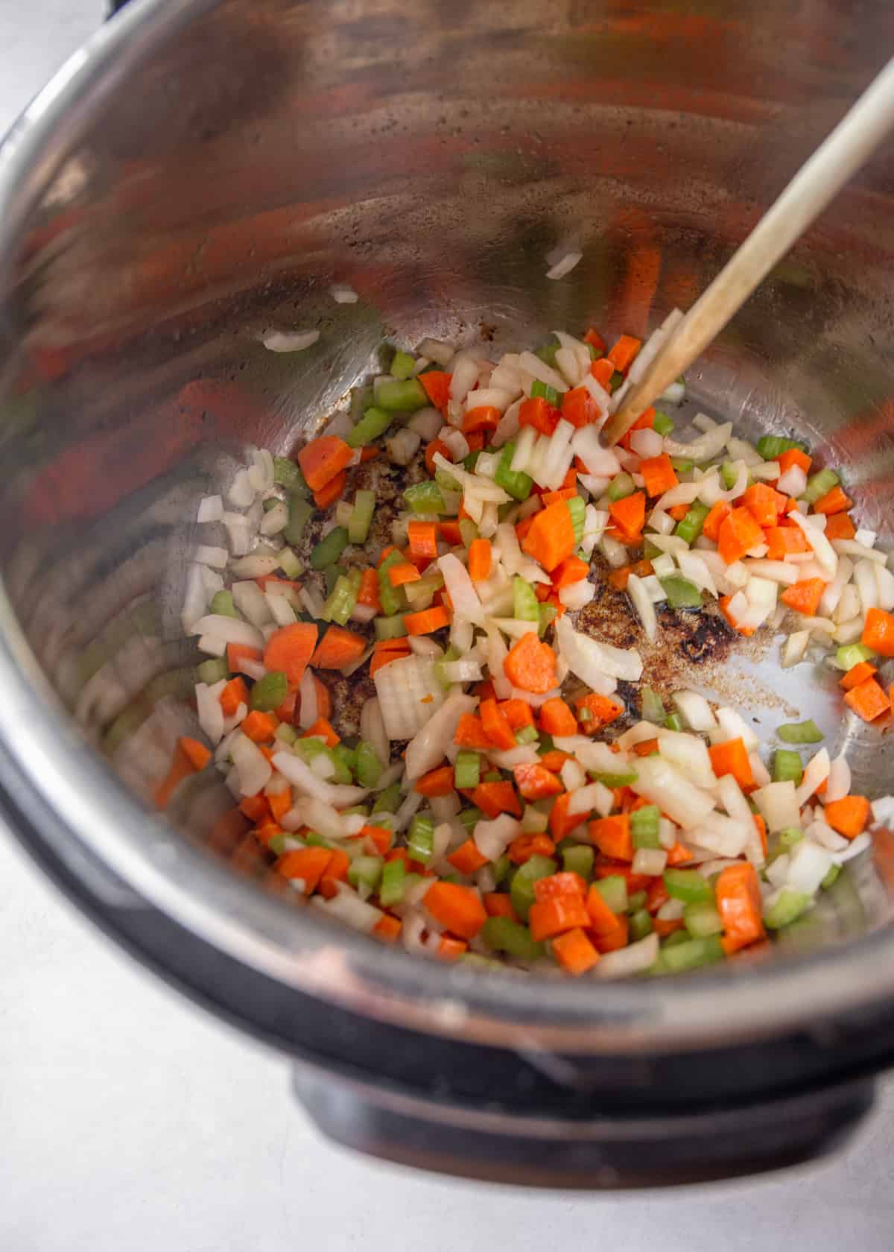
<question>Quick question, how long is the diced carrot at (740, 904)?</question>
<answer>2.0 centimetres.</answer>
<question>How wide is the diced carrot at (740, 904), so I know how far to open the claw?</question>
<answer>1.0 centimetres.</answer>
